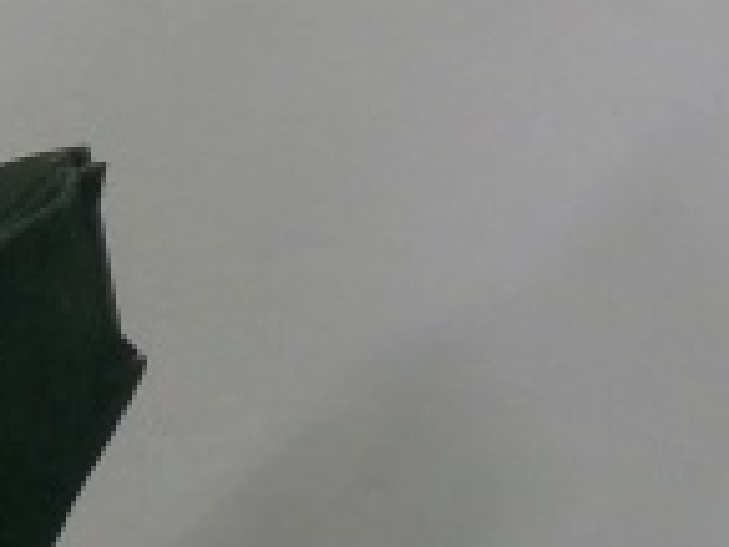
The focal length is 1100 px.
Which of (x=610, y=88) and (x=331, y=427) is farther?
(x=610, y=88)

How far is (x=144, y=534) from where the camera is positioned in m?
0.140

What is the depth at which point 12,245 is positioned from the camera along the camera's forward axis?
8.8cm

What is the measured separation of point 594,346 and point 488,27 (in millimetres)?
54

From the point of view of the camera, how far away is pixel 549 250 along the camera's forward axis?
15.7cm

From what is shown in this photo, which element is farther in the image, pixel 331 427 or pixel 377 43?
pixel 377 43

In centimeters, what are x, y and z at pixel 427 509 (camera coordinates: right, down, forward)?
(0.8, 3.1, 14.2)

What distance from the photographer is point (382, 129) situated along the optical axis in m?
0.164

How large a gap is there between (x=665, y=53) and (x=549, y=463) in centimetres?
7.0

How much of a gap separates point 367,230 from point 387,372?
21 millimetres

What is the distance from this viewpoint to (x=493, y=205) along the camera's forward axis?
0.160 metres

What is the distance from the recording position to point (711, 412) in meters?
0.147

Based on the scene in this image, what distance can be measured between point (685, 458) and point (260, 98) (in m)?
0.080

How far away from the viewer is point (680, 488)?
0.143 metres

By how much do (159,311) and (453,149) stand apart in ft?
0.159

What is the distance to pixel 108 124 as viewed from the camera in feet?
0.538

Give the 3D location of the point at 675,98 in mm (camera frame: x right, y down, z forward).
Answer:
(48, -27, 167)

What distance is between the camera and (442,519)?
0.463 ft

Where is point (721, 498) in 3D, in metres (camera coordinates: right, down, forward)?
(0.048, 0.030, 0.142)
